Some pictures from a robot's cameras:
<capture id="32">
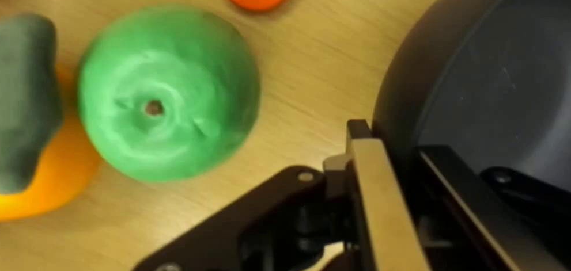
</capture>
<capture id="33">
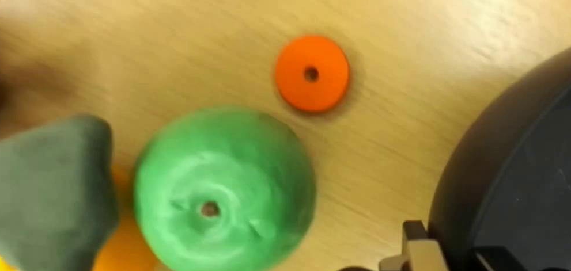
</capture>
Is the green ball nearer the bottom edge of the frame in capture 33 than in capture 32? yes
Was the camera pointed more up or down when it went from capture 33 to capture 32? down
